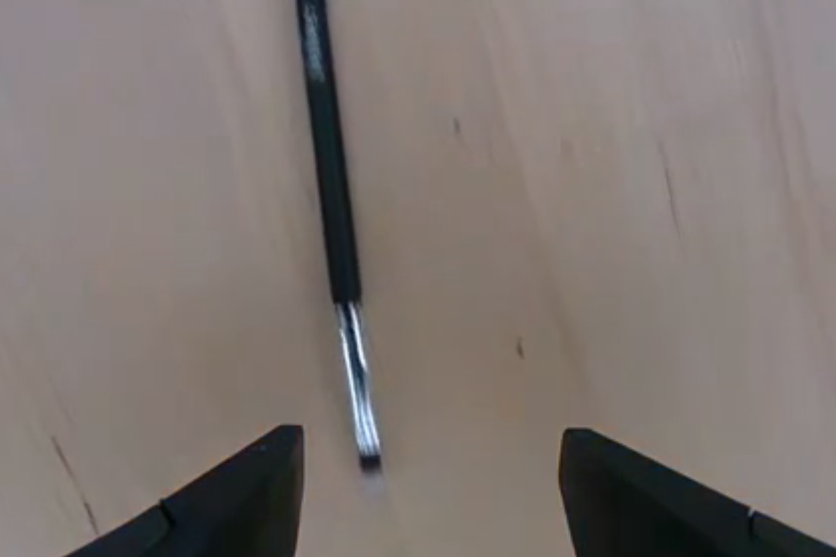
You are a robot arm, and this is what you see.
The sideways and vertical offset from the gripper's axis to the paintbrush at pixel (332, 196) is 0.02 meters left and 0.04 meters up.
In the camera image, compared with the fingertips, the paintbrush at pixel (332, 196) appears higher.
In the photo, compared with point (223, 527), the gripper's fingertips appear higher.
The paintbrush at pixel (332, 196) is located 0.05 meters from the end effector's fingertips.
